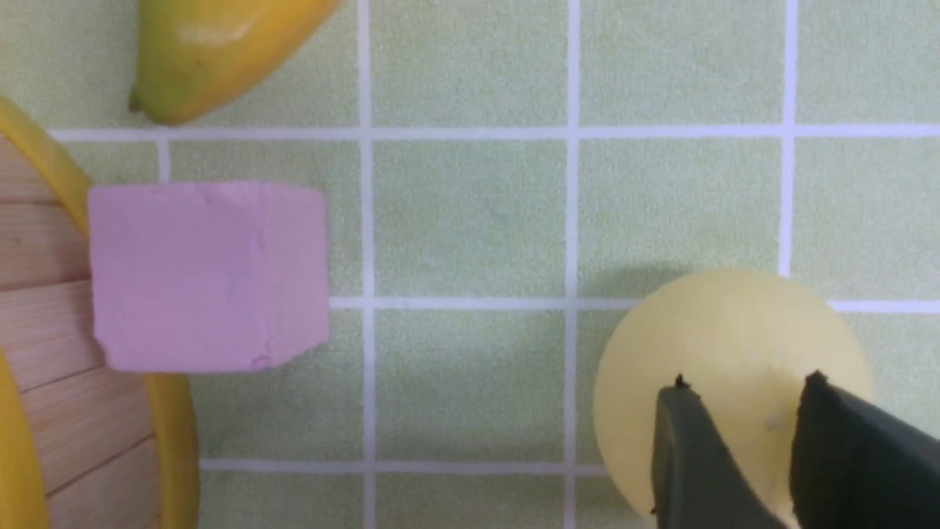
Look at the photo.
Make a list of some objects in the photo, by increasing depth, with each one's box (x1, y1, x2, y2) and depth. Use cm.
1. wooden basket: [0, 96, 199, 529], 12.0 cm
2. pink block: [88, 182, 329, 373], 12.2 cm
3. cream round object: [593, 270, 874, 526], 12.8 cm
4. yellow mango: [129, 0, 341, 126], 13.1 cm

